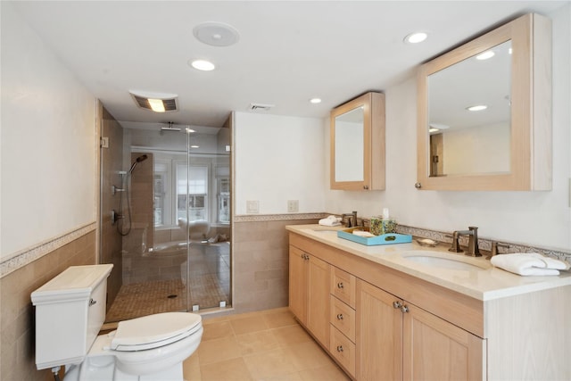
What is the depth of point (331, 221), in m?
2.734
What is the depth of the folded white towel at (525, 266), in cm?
113.8
